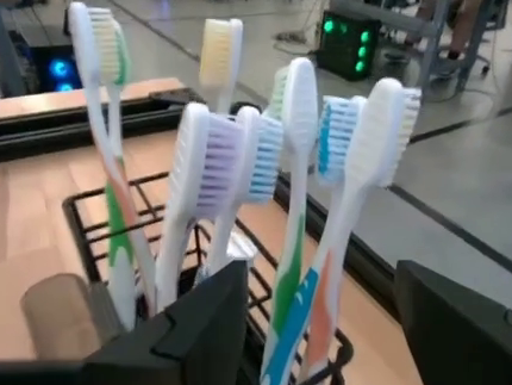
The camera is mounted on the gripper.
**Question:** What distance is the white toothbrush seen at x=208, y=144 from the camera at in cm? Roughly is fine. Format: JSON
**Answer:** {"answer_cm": 10}

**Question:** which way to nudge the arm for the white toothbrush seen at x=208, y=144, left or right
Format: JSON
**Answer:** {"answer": "left"}

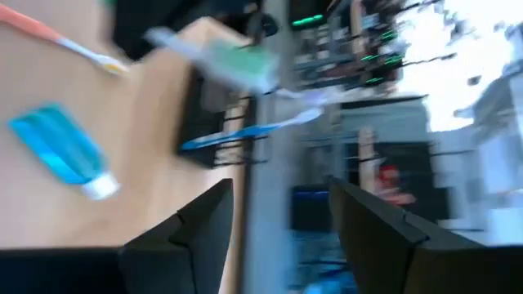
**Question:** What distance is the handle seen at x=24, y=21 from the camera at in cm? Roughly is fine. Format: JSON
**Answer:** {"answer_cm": 21}

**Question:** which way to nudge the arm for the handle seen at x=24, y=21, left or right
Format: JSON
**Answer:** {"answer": "left"}

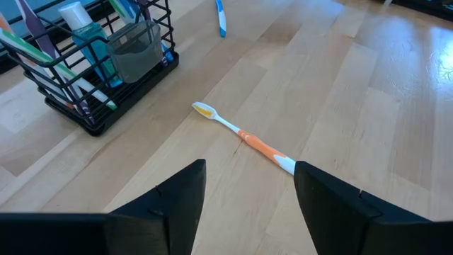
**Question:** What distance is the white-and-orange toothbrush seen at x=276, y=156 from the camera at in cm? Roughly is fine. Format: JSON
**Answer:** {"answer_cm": 26}

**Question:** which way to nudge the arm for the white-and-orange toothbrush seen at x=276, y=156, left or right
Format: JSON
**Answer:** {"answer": "right"}

